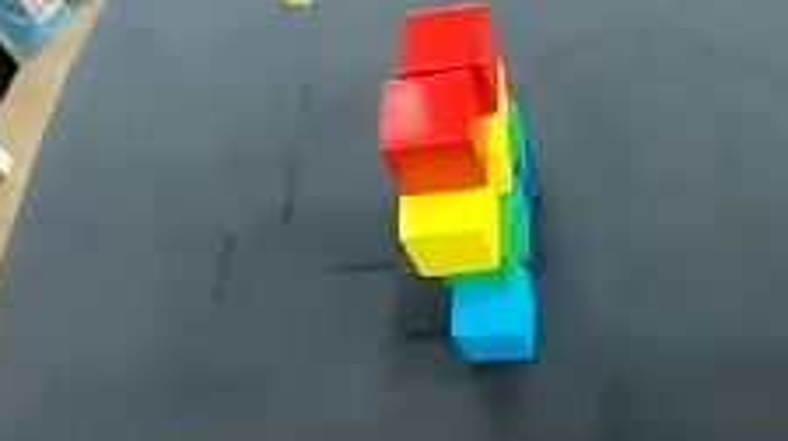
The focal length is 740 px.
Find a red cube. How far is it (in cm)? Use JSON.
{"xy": [429, 117], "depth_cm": 24.0}
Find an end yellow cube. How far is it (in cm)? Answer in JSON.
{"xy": [453, 229], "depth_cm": 25.0}
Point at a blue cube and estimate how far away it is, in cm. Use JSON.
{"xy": [492, 309], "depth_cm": 29.4}
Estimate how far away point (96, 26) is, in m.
0.529
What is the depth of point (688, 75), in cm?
37.4
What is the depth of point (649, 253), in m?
0.326
